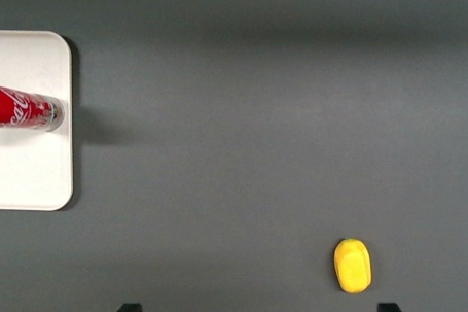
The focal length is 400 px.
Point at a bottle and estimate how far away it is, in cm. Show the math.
Pixel: (3, 108)
Endpoints: (2, 127), (7, 87)
Apparent size = √((7 − 2)² + (127 − 87)²) = 40 px
True size ≈ 5.0 cm
Distance from the camera = focal length × true size / apparent size = 400 × 5.0 / 40 = 50.0 cm
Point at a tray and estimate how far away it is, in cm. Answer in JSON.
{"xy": [8, 169], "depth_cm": 60.0}
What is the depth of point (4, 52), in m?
0.589
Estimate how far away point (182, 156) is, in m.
0.596
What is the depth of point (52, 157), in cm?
59.8
